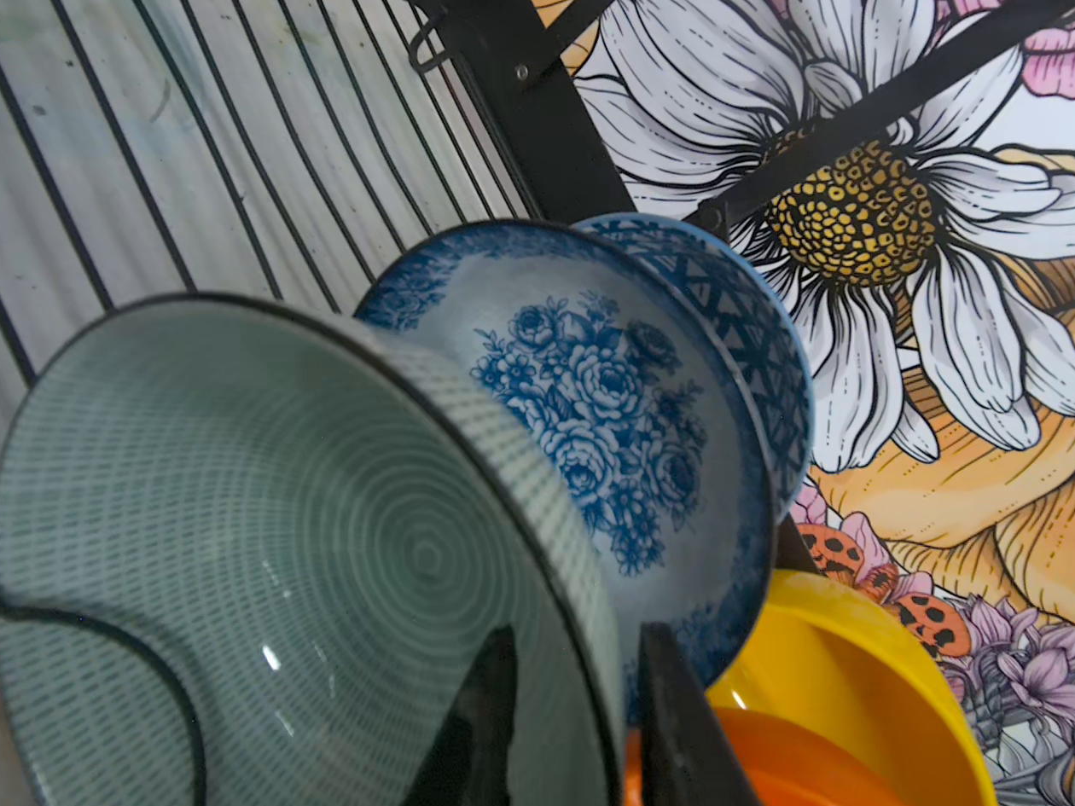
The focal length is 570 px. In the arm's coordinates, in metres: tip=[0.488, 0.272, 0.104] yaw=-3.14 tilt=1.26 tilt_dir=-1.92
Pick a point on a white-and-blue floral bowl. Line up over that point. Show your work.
White-and-blue floral bowl: at (574, 391)
Spot straight below the gripper: (311, 706)
Offset right in the image ≈ 0.036 m
Offset up in the image ≈ 0.077 m
Image right, in the arm's axes = (cos(yaw), sin(yaw)) = (cos(-3.14), sin(-3.14)) = (-1.000, -0.002)
Image up, in the arm's axes = (-sin(yaw), cos(yaw)) = (0.002, -1.000)
Move = offset right * image right + offset up * image up = 0.036 * (-1.000, -0.002) + 0.077 * (0.002, -1.000) = (-0.036, -0.077) m
Target = tip + move = (0.488, 0.272) + (-0.036, -0.077) = (0.452, 0.195) m
Length of the move = sqrt((-0.036)^2 + (-0.077)^2) = 0.085 m
Lined up to begin with (within 0.02 m)? 0.085 >= 0.02, so no
